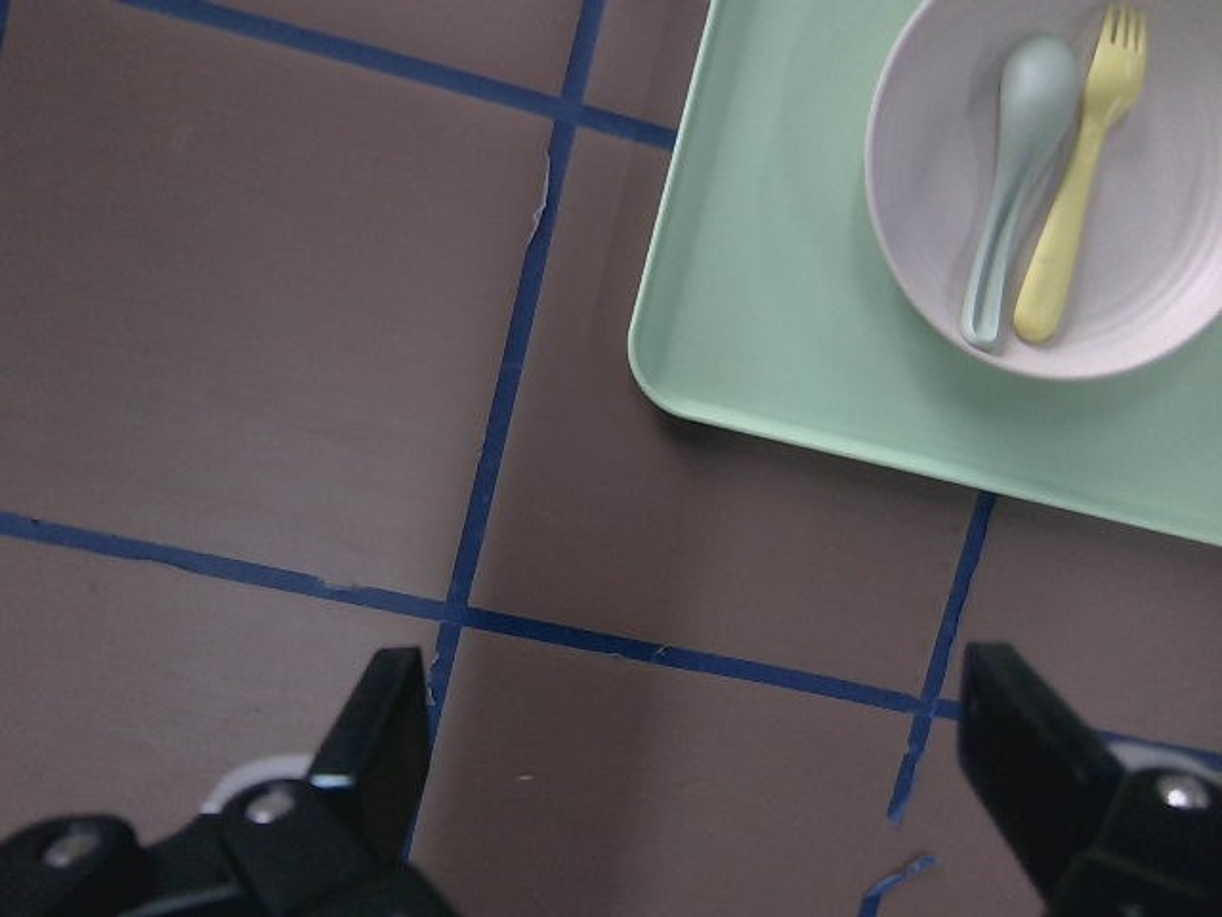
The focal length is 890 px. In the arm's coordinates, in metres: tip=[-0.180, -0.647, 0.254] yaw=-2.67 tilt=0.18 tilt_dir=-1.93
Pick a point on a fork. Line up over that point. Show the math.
Fork: pixel (1117, 67)
Where the gripper would land: (592, 494)
Gap right in the image ~ 0.234 m
Gap up in the image ~ 0.186 m
Image right, in the arm's axes = (cos(yaw), sin(yaw)) = (cos(-2.67), sin(-2.67)) = (-0.891, -0.454)
Image up, in the arm's axes = (-sin(yaw), cos(yaw)) = (0.454, -0.891)
Move = gap right * image right + gap up * image up = 0.234 * (-0.891, -0.454) + 0.186 * (0.454, -0.891) = (-0.124, -0.272) m
Target = tip + move = (-0.180, -0.647) + (-0.124, -0.272) = (-0.304, -0.919) m
Distance to move = sqrt((-0.124)**2 + (-0.272)**2) = 0.299 m
Lined up already (within 0.02 m)? 0.299 >= 0.02, so no
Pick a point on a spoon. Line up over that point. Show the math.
Spoon: pixel (1041, 85)
Where the gripper would land: (592, 494)
Gap right in the image ~ 0.197 m
Gap up in the image ~ 0.177 m
Image right, in the arm's axes = (cos(yaw), sin(yaw)) = (cos(-2.67), sin(-2.67)) = (-0.891, -0.454)
Image up, in the arm's axes = (-sin(yaw), cos(yaw)) = (0.454, -0.891)
Move = gap right * image right + gap up * image up = 0.197 * (-0.891, -0.454) + 0.177 * (0.454, -0.891) = (-0.095, -0.247) m
Target = tip + move = (-0.180, -0.647) + (-0.095, -0.247) = (-0.275, -0.894) m
Distance to move = sqrt((-0.095)**2 + (-0.247)**2) = 0.265 m
Lined up already (within 0.02 m)? 0.265 >= 0.02, so no
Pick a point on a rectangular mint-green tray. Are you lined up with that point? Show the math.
Rectangular mint-green tray: pixel (774, 323)
Where the gripper would land: (592, 494)
Gap right in the image ~ 0.084 m
Gap up in the image ~ 0.077 m
Image right, in the arm's axes = (cos(yaw), sin(yaw)) = (cos(-2.67), sin(-2.67)) = (-0.891, -0.454)
Image up, in the arm's axes = (-sin(yaw), cos(yaw)) = (0.454, -0.891)
Move = gap right * image right + gap up * image up = 0.084 * (-0.891, -0.454) + 0.077 * (0.454, -0.891) = (-0.040, -0.107) m
Target = tip + move = (-0.180, -0.647) + (-0.040, -0.107) = (-0.220, -0.754) m
Distance to move = sqrt((-0.040)**2 + (-0.107)**2) = 0.114 m
Lined up (within 0.02 m)? 0.114 >= 0.02, so no
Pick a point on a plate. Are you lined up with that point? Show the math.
Plate: pixel (1148, 285)
Where the gripper would land: (592, 494)
Gap right in the image ~ 0.261 m
Gap up in the image ~ 0.092 m
Image right, in the arm's axes = (cos(yaw), sin(yaw)) = (cos(-2.67), sin(-2.67)) = (-0.891, -0.454)
Image up, in the arm's axes = (-sin(yaw), cos(yaw)) = (0.454, -0.891)
Move = gap right * image right + gap up * image up = 0.261 * (-0.891, -0.454) + 0.092 * (0.454, -0.891) = (-0.191, -0.200) m
Target = tip + move = (-0.180, -0.647) + (-0.191, -0.200) = (-0.371, -0.847) m
Distance to move = sqrt((-0.191)**2 + (-0.200)**2) = 0.277 m
Lined up (within 0.02 m)? 0.277 >= 0.02, so no
